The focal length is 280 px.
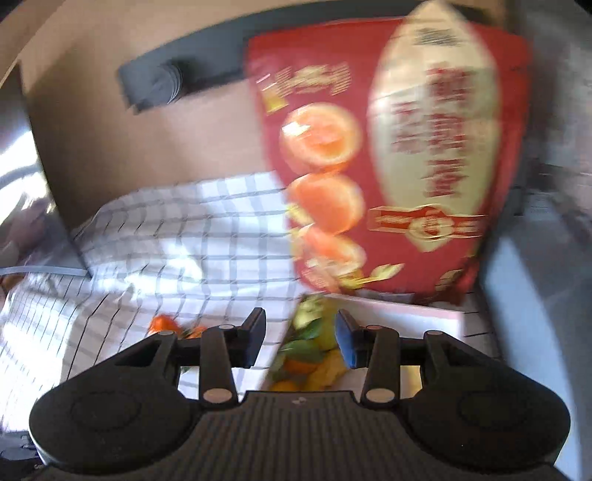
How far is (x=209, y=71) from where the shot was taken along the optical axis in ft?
0.897

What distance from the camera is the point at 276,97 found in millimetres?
243

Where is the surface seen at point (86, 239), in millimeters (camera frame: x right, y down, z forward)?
(-457, -23, 463)

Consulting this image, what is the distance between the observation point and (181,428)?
44mm

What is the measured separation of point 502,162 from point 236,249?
14.97 inches

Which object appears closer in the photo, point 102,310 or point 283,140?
point 283,140

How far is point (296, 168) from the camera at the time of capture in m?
0.280

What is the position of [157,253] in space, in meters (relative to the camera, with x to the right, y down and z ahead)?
(-0.249, 0.006, 0.441)

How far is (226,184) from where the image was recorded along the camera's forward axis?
0.400 m

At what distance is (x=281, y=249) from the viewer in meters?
0.433

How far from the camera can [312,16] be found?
0.715ft

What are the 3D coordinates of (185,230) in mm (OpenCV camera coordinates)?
(-194, -33, 441)

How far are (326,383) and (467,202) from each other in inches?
9.28

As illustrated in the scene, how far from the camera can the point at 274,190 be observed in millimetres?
396

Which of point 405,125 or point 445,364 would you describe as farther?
point 405,125

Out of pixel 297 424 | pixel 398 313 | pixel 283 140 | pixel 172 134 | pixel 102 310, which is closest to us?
pixel 297 424

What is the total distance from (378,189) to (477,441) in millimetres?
238

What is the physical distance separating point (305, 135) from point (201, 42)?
0.185 metres

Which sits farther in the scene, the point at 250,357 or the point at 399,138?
the point at 399,138

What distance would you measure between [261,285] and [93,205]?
1.324 feet

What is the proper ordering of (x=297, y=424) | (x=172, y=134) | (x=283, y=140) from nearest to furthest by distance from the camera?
1. (x=297, y=424)
2. (x=283, y=140)
3. (x=172, y=134)

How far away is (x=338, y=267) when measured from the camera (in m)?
0.331

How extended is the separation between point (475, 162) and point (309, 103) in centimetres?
16.4
